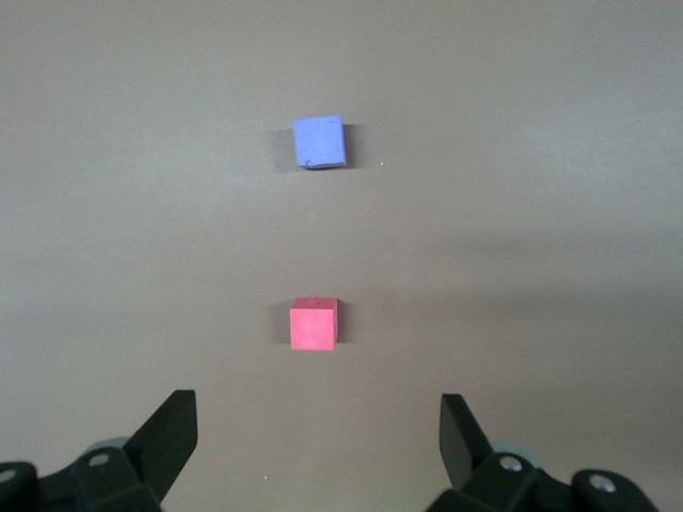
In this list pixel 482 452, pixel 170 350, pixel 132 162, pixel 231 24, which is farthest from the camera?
pixel 170 350

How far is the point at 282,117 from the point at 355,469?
551 millimetres

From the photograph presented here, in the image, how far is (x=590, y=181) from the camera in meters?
0.569

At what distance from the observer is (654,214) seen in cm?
57.0

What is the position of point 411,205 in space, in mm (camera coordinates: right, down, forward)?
(95, -79, 589)

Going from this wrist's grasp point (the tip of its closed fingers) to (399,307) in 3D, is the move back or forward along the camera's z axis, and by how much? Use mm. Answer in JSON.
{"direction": "forward", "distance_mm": 448}

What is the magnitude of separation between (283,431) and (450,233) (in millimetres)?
404

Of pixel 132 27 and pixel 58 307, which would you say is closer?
pixel 132 27

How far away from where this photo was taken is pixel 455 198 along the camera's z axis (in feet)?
1.915

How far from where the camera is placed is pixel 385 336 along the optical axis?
620 millimetres

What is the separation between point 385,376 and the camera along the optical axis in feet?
2.067

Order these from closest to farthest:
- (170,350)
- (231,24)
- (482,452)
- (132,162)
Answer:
1. (482,452)
2. (231,24)
3. (132,162)
4. (170,350)

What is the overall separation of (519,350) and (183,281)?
51.4 centimetres

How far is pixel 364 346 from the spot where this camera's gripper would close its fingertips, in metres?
0.467

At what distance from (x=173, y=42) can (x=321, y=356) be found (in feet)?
1.639

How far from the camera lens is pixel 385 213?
593 millimetres

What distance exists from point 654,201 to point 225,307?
2.074 ft

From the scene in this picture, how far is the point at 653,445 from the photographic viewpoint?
62.1 cm

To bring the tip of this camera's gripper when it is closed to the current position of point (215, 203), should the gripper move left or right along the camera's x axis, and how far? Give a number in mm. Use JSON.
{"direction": "left", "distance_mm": 180}

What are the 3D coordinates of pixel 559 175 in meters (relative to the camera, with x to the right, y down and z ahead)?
(0.298, -0.118, 0.570)

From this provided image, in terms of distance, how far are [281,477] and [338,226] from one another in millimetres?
418

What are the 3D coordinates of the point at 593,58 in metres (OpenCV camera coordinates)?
(0.331, -0.269, 0.545)

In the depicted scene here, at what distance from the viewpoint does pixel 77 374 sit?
2.167 ft

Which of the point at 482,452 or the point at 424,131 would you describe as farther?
the point at 424,131

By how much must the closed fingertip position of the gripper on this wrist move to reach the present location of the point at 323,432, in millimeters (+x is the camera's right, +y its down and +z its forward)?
(-23, 209, 487)

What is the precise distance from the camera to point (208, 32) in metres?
0.568

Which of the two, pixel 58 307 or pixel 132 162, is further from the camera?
pixel 58 307
